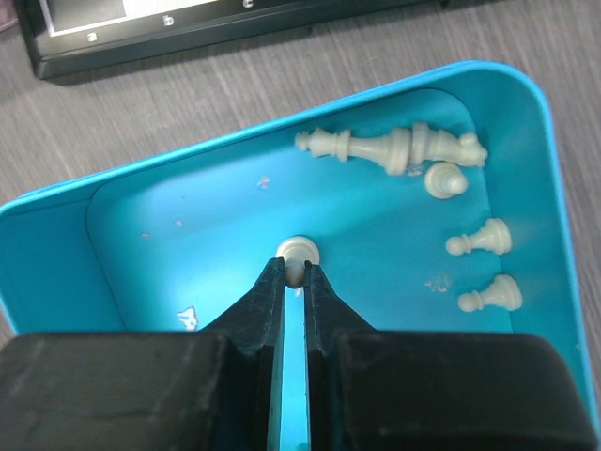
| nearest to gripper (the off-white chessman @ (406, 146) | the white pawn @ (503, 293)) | The off-white chessman. |
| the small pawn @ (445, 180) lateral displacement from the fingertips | Right 2.5 inches. |
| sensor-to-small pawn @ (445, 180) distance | 6.0 inches. |
